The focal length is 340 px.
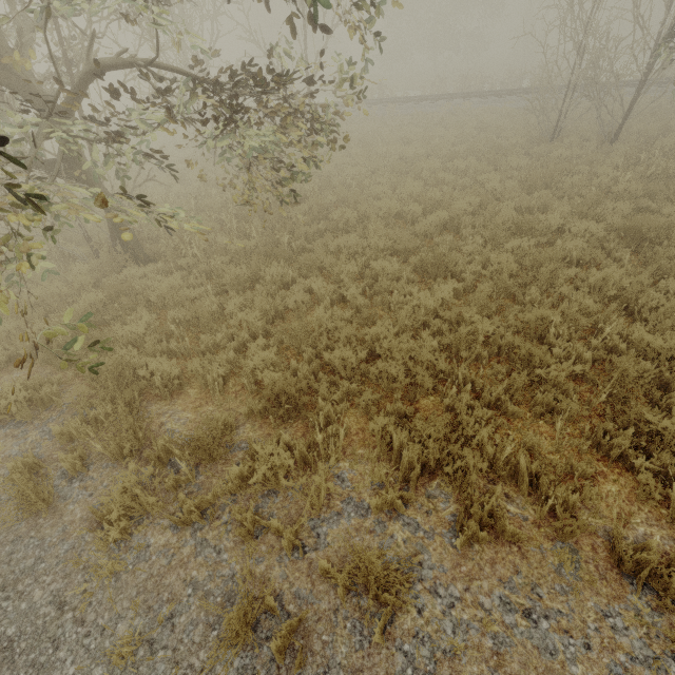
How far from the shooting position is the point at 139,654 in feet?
9.22

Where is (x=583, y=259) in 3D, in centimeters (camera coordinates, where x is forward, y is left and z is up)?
(673, -491, 155)

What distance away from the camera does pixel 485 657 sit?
2.62m

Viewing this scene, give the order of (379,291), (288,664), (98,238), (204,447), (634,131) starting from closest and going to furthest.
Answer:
(288,664) < (204,447) < (379,291) < (98,238) < (634,131)

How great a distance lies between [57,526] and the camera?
3672 millimetres

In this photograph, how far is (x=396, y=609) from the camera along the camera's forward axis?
2.89 m

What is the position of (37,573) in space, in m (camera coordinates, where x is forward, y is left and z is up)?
(3.34, 2.97, -2.33)

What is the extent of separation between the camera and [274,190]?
260 inches

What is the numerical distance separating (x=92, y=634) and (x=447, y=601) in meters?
3.10

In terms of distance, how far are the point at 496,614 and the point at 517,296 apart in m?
4.78

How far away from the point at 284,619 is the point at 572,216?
372 inches

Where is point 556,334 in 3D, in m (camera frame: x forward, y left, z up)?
(5.00, -3.24, 0.04)

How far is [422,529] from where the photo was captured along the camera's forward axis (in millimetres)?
3346

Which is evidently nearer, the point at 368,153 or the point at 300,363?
the point at 300,363

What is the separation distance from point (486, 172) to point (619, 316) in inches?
303

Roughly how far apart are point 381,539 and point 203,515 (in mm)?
1904

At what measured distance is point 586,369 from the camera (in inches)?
167

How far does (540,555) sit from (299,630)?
226cm

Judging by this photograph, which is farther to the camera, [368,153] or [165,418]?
[368,153]

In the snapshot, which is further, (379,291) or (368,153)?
(368,153)

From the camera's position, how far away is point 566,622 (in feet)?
8.96

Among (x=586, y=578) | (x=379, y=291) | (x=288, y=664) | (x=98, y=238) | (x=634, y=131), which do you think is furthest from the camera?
(x=634, y=131)

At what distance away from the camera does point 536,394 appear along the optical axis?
4.58 m
